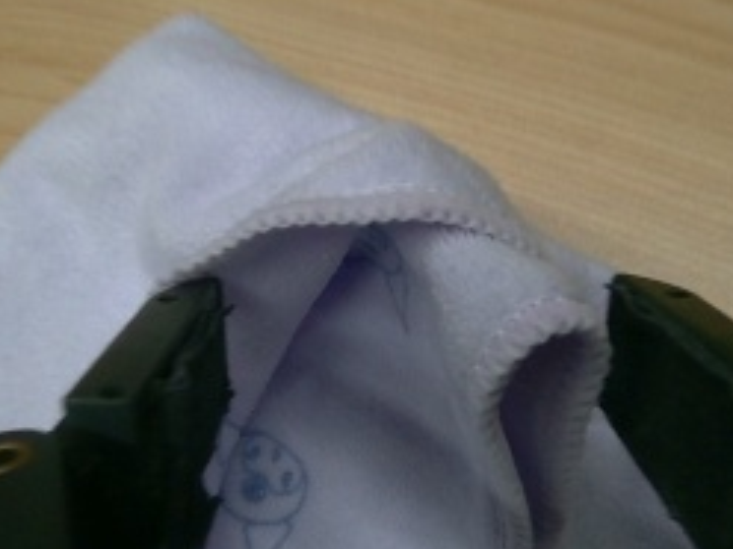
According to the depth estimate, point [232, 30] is 21.5 cm from the camera.
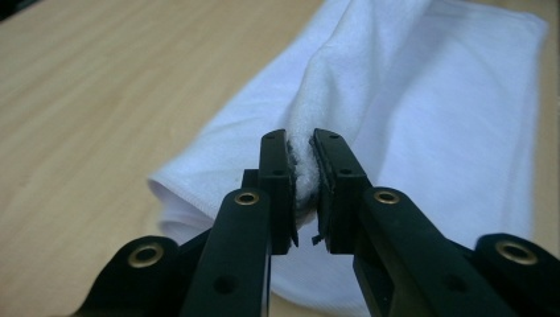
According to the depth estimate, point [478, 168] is 20.7 cm from the camera.
